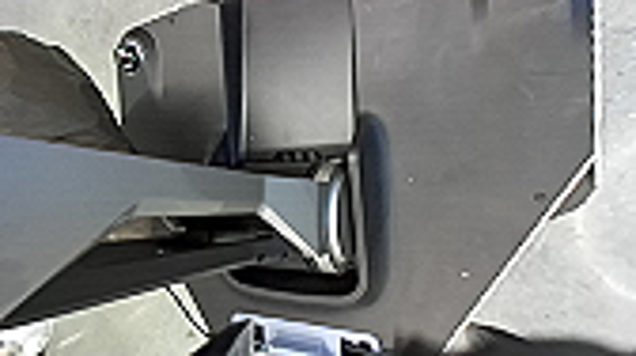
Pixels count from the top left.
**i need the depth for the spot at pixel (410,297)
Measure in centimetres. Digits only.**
38.7

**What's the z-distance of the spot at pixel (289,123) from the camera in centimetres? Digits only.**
47.7

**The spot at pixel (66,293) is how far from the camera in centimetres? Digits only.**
18.0

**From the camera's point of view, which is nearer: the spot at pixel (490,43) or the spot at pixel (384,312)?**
spot at pixel (490,43)

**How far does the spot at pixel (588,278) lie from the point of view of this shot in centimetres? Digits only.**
60.0

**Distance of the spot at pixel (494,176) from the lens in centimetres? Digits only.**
34.7

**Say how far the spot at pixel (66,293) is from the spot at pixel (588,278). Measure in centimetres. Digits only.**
74.9

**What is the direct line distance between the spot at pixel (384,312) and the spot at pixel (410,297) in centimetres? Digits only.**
3.8

